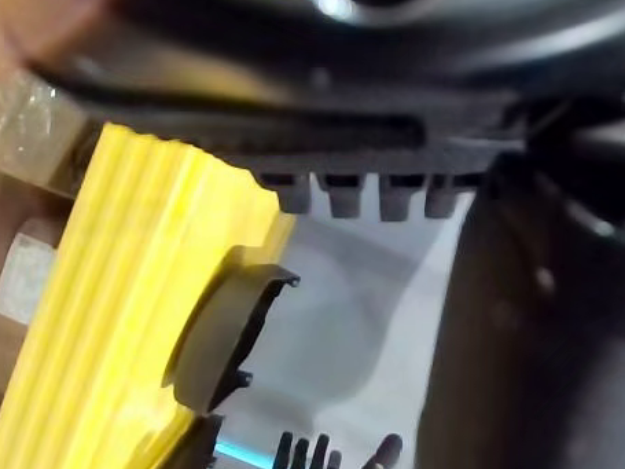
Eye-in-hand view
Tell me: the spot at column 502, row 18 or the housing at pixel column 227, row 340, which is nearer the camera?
the spot at column 502, row 18
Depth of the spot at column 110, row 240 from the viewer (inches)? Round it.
9 in
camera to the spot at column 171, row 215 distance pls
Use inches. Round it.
10 in
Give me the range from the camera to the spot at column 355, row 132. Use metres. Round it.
0.06 m
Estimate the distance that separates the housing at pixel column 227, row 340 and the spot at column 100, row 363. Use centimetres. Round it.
12 cm
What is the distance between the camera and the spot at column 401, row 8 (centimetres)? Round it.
4 cm
